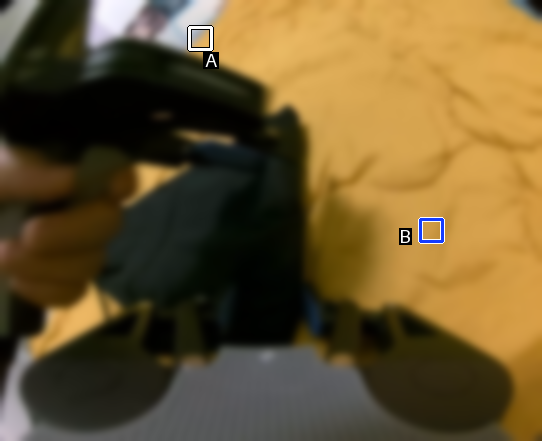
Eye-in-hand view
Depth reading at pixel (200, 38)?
1.039 m
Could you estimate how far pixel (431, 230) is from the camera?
0.123 m
